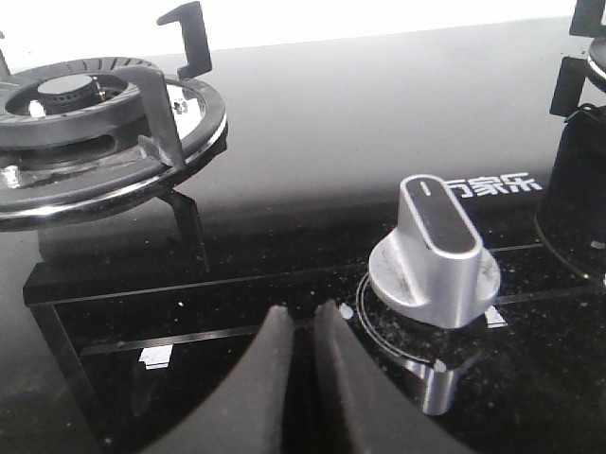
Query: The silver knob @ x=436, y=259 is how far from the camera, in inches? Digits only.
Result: 5.2
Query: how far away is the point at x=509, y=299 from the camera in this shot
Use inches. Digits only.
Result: 6.6
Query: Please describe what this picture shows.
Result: The picture shows a close view of a glossy black gas stove with a silver control knob, a burner at the upper left, part of another at the right edge, and white Chinese characters on its surface.
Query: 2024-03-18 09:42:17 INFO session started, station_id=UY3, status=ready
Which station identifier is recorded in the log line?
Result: The recorded station identifier is UY3.
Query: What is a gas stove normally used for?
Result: A gas stove is normally used for cooking food.
